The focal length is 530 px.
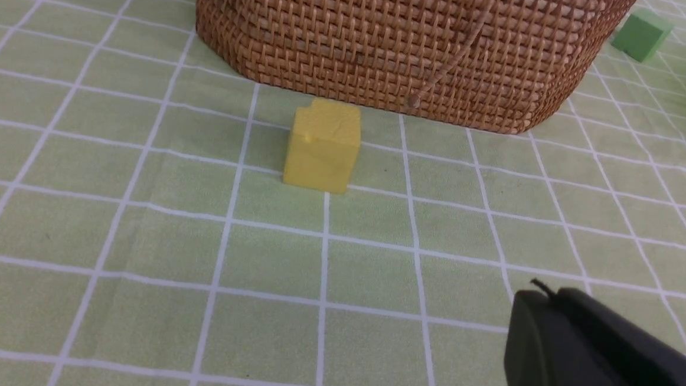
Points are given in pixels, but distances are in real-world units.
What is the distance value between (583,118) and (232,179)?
0.296m

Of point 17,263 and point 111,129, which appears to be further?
point 111,129

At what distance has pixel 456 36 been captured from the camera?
0.307 metres

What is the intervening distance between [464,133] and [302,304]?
19.0cm

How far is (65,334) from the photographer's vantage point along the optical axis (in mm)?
196

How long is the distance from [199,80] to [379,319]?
0.186m

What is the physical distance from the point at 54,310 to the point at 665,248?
346 millimetres

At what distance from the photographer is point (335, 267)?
10.08 inches

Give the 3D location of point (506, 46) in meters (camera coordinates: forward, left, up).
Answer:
(0.308, -0.094, 0.084)

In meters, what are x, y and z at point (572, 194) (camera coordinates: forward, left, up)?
(0.362, -0.155, -0.001)

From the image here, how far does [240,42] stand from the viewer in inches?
12.59

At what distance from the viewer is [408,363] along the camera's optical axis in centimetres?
23.0

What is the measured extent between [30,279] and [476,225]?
0.223 m

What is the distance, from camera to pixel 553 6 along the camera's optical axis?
0.291 m

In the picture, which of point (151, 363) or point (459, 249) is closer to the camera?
point (151, 363)

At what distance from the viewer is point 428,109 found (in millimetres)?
344

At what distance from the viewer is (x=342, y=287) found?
24.9 cm

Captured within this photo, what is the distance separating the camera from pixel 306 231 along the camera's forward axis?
0.266 m

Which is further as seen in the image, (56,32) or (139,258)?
(56,32)

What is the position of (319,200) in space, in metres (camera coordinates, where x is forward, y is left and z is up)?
(0.285, 0.012, -0.004)

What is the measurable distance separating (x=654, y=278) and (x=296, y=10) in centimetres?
26.4
